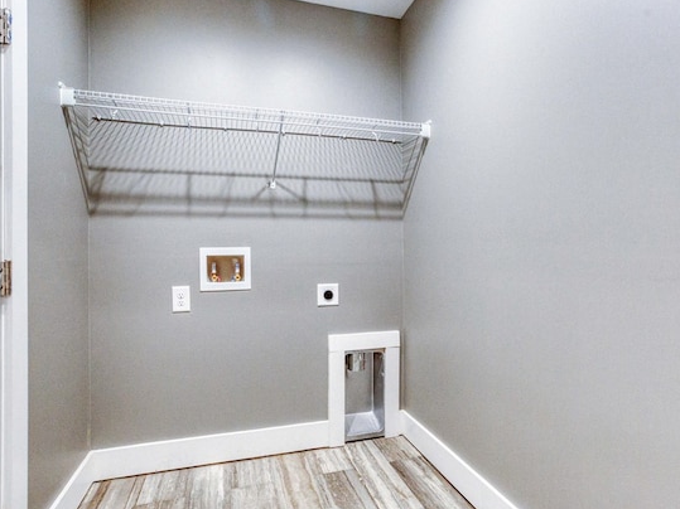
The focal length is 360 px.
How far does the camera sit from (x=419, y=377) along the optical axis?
6.78 ft

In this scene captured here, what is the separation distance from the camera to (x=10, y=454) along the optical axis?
112 centimetres

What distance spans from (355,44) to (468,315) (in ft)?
5.57

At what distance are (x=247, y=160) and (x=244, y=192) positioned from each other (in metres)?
0.18

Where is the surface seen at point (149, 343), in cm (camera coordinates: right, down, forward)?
(-98, 46, 182)

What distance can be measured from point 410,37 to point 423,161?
0.78 meters

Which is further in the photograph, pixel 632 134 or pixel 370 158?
pixel 370 158

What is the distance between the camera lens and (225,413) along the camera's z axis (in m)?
1.93

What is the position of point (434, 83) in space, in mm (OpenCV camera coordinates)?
(502, -907, 1893)

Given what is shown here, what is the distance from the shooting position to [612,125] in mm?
1042

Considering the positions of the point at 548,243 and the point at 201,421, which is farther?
the point at 201,421

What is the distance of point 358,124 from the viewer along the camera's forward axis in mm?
2077

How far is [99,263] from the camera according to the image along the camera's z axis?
176cm

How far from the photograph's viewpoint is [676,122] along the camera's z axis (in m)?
0.89

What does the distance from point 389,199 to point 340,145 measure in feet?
1.46

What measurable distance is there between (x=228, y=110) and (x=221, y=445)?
177cm

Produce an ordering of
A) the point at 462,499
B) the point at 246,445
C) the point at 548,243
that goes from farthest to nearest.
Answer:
the point at 246,445 > the point at 462,499 > the point at 548,243

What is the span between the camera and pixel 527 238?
4.38 feet

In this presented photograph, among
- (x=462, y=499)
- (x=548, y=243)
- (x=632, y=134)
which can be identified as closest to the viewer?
(x=632, y=134)

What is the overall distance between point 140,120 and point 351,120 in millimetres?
1098

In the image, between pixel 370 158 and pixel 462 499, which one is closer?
pixel 462 499

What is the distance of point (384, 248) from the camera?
7.24 feet

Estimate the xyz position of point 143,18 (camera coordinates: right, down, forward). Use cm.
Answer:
(-100, -120, 180)
